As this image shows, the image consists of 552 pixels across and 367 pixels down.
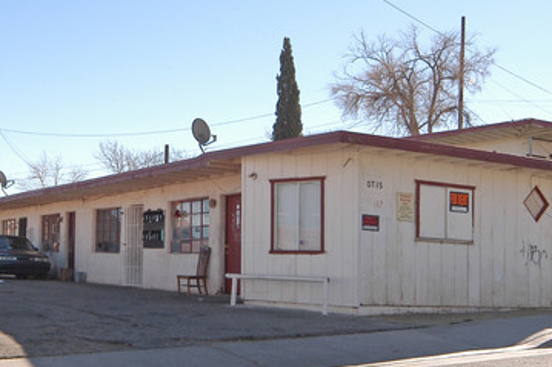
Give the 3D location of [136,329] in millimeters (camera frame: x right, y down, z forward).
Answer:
(-1991, 2081, 11196)

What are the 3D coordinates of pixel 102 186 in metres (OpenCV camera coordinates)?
(-4.70, 0.08, 21.35)

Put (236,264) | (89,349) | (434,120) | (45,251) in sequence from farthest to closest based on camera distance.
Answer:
(434,120) > (45,251) > (236,264) > (89,349)

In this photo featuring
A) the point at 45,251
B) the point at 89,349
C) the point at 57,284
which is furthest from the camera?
the point at 45,251

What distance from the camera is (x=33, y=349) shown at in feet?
30.3

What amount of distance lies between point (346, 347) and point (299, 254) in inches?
168

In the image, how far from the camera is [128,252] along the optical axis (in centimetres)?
2248

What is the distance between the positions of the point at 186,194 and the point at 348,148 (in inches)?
269

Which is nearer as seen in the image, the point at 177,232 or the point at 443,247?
the point at 443,247

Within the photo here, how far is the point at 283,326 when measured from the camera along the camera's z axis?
1190cm

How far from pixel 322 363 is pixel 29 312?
18.4 ft

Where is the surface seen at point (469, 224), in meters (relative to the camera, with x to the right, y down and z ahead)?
(3.65, 0.80, 15.51)

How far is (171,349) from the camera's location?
9643mm

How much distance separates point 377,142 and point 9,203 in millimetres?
19041

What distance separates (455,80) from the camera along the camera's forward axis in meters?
44.4

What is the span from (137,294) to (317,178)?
6392 millimetres

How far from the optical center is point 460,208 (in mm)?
15371

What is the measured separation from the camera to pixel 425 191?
1484 cm

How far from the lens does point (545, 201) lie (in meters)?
16.6

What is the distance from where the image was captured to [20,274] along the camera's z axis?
981 inches

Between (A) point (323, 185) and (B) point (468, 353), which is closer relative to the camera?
(B) point (468, 353)

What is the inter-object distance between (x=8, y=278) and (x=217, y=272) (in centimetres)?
1058

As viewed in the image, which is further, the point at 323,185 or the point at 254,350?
the point at 323,185
